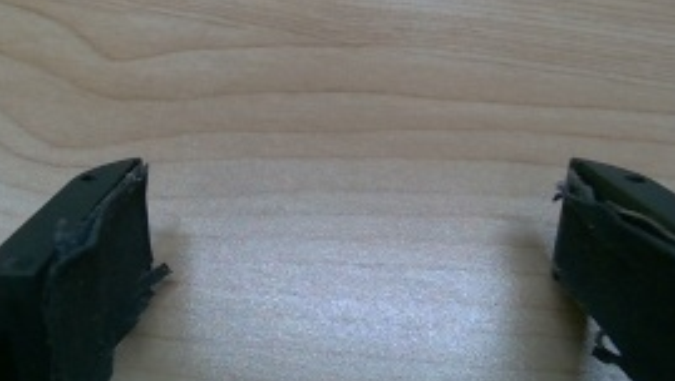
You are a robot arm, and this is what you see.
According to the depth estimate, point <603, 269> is 4 inches from the camera.
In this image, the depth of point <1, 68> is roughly 6 inches.
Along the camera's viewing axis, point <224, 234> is 5 inches out.
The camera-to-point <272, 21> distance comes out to 6 inches.
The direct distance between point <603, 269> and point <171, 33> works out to 5 inches.
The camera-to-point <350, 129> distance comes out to 6 inches.
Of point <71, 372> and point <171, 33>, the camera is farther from point <171, 33>.
